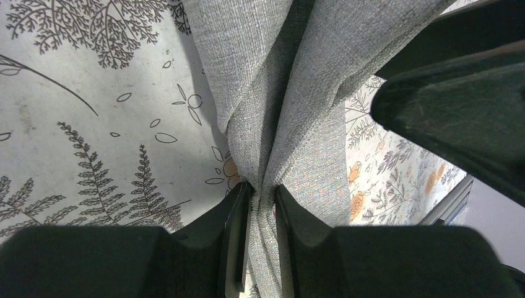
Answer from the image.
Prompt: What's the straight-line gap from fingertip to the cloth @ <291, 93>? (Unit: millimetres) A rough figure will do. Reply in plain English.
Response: Estimated at 57 mm.

